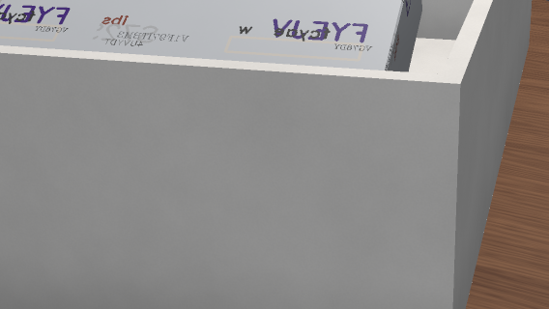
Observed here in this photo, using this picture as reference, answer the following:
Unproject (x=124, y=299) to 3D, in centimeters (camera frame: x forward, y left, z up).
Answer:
(42.2, 6.3, -6.1)

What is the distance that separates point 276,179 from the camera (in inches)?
14.75

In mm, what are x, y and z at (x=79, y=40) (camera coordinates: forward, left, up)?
(436, 84, 49)

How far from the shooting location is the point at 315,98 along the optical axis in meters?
0.36

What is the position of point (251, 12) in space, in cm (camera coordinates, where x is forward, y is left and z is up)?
(42.8, 1.0, 6.1)

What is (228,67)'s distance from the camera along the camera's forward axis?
1.189ft

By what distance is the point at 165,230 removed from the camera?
40.0 cm

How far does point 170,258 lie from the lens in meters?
0.41

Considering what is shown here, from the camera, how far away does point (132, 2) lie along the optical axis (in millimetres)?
445

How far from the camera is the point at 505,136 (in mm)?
569

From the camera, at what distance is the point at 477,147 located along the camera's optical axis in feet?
1.37

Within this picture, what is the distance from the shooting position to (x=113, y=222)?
0.41m
